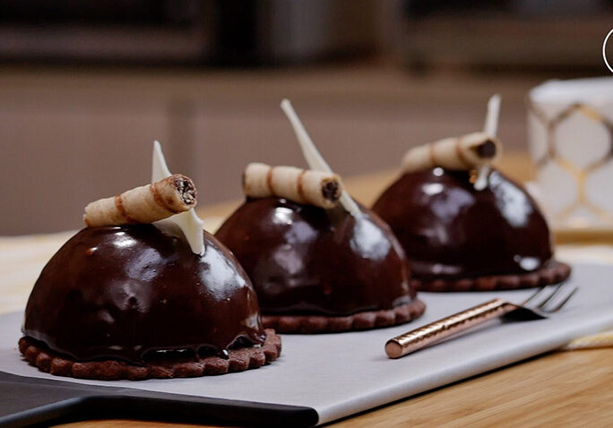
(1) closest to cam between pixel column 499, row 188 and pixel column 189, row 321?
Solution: Of the two, pixel column 499, row 188 and pixel column 189, row 321, the one nearest the camera is pixel column 189, row 321.
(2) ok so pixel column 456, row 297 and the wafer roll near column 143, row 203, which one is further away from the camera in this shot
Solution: When pixel column 456, row 297 and the wafer roll near column 143, row 203 are compared by camera distance, the farther is pixel column 456, row 297.
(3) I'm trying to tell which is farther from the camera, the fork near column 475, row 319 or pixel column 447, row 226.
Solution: Of the fork near column 475, row 319 and pixel column 447, row 226, the camera is farther from pixel column 447, row 226.
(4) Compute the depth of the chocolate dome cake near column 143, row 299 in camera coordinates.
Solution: The chocolate dome cake near column 143, row 299 is at a depth of 63.9 cm.
